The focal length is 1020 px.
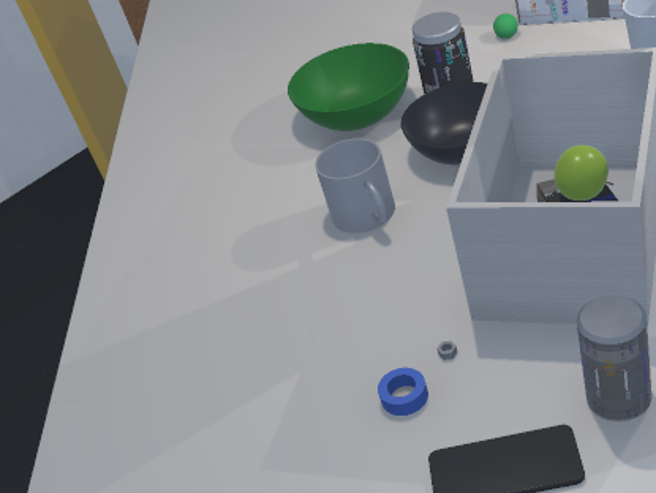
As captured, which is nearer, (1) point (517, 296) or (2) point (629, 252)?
(2) point (629, 252)

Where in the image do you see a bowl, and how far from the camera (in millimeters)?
(350,86), 1618 millimeters

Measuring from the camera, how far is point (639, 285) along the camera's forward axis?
41.92 inches

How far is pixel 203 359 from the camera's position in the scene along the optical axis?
1244mm

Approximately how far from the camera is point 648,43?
140.6 centimetres

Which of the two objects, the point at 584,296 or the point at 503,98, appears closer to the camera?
the point at 584,296

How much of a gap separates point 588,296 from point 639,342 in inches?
6.09

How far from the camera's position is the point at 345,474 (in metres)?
1.054

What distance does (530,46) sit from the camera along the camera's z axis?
5.268 ft

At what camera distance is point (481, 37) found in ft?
5.465

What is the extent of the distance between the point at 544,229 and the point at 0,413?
1.948m

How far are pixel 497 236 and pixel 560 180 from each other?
155mm

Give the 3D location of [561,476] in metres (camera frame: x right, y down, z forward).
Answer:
(0.227, 0.223, 0.973)

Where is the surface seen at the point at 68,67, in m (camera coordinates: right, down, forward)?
(-0.624, -0.432, 2.505)

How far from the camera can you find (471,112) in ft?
4.813

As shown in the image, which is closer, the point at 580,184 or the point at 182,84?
the point at 580,184

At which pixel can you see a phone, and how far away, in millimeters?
(505, 466), 999 millimeters

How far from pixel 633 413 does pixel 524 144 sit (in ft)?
1.514

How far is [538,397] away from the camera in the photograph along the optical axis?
1066 millimetres

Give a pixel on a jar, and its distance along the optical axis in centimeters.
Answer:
(441,51), 146.1 centimeters
